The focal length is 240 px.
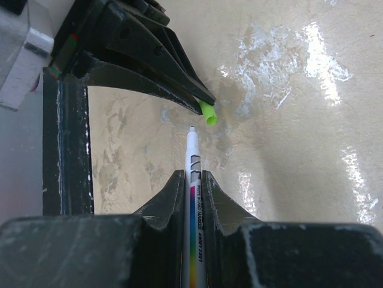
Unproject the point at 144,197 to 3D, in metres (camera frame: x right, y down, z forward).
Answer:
(-0.063, 0.061, 0.291)

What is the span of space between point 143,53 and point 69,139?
0.275m

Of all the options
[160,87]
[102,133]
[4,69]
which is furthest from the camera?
[102,133]

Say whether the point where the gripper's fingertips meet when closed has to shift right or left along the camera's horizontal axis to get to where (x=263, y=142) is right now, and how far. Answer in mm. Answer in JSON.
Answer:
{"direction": "right", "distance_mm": 66}

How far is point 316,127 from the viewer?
0.207 meters

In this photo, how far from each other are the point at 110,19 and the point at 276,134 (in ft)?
0.547

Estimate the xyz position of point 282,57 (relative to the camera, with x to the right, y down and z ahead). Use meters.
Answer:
(0.085, -0.089, 0.230)

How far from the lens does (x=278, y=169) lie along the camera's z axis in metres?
0.219

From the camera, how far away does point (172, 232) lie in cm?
6.7

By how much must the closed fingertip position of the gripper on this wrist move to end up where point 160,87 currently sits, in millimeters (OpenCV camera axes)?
(-28, -66, 39)

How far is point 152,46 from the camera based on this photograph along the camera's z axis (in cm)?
15.9

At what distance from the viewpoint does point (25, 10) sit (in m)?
0.096

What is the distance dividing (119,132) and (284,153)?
22.0 centimetres

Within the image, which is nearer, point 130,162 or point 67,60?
point 67,60

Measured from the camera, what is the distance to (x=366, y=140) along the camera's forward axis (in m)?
0.189

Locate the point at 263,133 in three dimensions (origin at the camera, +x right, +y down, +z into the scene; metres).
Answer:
(0.065, -0.014, 0.230)

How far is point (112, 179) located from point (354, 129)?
0.283 metres

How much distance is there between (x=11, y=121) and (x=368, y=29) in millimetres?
585

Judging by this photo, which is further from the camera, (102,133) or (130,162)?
(102,133)

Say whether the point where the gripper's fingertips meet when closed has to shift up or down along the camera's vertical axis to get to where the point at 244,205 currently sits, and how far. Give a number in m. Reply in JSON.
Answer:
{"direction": "down", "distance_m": 0.038}

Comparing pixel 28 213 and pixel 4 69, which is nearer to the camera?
pixel 4 69

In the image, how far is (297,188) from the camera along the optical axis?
0.685 ft

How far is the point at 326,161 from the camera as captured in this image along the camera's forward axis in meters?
0.201

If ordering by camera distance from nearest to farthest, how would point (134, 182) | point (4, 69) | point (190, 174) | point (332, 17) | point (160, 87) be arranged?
point (4, 69) → point (190, 174) → point (160, 87) → point (332, 17) → point (134, 182)

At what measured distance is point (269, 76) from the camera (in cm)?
23.4

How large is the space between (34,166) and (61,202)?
0.336 ft

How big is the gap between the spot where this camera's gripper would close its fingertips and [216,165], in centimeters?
10.3
